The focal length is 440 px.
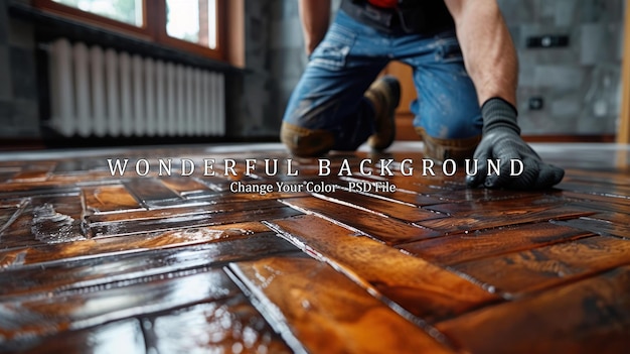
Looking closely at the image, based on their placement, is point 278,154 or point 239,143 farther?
point 239,143

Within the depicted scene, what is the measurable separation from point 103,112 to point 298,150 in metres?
1.54

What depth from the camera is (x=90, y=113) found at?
2.49 metres

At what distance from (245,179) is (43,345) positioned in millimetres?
723

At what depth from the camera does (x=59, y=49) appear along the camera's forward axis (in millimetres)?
2320

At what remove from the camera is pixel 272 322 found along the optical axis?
0.85 ft

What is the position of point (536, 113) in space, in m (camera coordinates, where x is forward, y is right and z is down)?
(3.80, 1.94, -0.55)

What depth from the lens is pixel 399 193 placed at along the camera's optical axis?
0.75 metres

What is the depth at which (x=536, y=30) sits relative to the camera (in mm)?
3684

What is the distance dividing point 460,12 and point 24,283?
3.52 ft

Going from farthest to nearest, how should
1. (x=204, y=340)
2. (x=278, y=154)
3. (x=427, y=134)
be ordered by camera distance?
(x=278, y=154) > (x=427, y=134) > (x=204, y=340)

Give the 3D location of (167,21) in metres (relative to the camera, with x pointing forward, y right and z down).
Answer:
(2.99, -1.01, -1.07)

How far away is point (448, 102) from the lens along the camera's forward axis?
1.33 metres

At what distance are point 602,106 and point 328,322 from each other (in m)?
4.26

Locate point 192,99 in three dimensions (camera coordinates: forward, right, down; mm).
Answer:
(3127, -878, -557)

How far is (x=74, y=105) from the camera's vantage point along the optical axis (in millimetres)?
2455

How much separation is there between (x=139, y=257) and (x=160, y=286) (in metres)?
0.08

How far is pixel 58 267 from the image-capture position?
0.35 meters

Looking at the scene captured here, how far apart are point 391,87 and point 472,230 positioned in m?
1.49

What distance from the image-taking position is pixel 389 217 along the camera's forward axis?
0.55m

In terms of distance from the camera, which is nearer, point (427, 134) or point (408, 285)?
point (408, 285)

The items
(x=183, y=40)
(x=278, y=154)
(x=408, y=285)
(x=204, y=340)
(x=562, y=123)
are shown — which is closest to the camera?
(x=204, y=340)

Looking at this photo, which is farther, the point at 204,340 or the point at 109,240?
the point at 109,240
